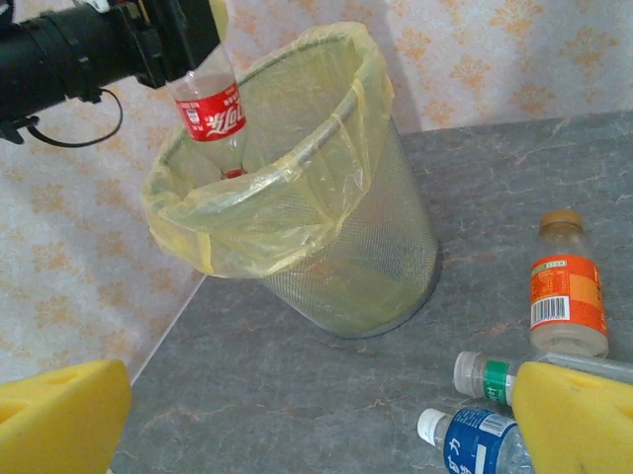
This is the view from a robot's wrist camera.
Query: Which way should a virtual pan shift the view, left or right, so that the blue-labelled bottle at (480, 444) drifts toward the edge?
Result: left
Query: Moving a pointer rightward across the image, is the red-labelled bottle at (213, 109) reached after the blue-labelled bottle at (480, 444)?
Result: no
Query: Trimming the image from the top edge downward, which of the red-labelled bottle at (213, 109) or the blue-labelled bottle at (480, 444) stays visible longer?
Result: the blue-labelled bottle
